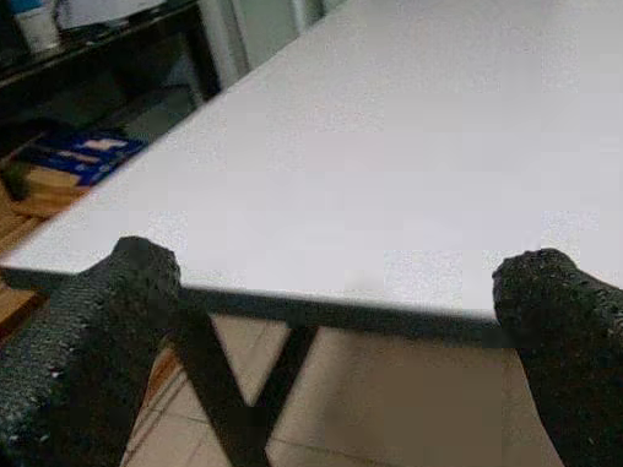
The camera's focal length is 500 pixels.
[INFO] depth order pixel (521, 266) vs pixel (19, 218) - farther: pixel (19, 218)
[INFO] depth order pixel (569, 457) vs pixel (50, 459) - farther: pixel (569, 457)
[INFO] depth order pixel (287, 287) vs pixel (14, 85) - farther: pixel (14, 85)
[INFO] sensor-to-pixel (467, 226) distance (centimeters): 24.8
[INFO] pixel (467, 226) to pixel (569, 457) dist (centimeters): 17.6
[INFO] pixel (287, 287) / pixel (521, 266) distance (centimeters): 15.3
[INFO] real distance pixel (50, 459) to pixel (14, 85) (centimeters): 117.6
